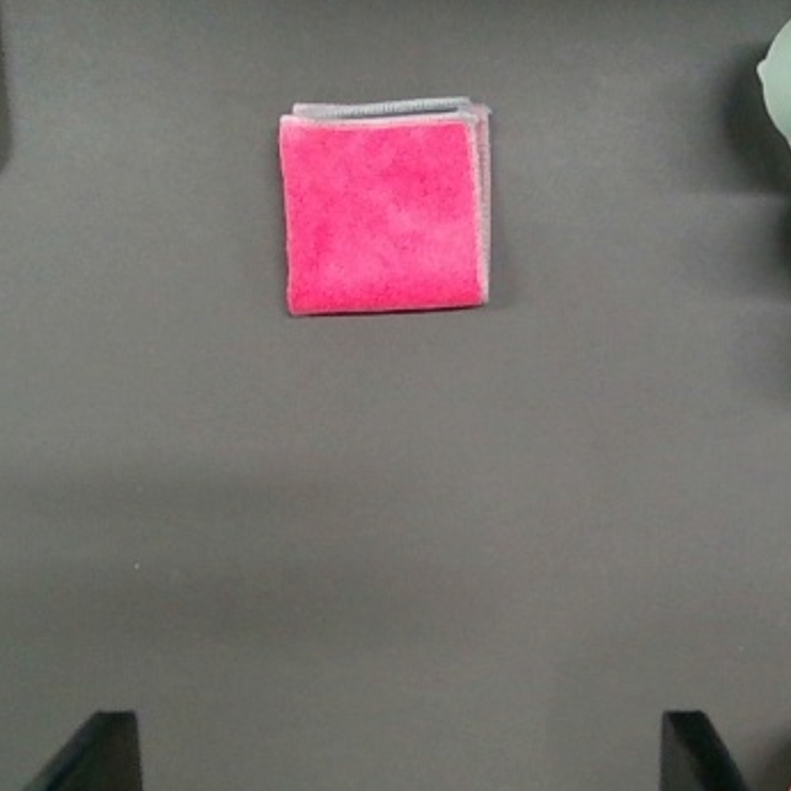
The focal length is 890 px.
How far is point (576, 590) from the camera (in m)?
0.585
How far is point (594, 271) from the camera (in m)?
0.540
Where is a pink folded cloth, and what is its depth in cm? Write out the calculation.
Location: (384, 212)
Edge pixels: (382, 104), (392, 311)
Span in the image = √((392 - 382)² + (311 - 104)²) = 207 px
True span ≈ 11.9 cm
Distance from the camera = focal length × true span / span in the image = 890 × 11.9 / 207 = 51.2 cm
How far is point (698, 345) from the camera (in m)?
0.549
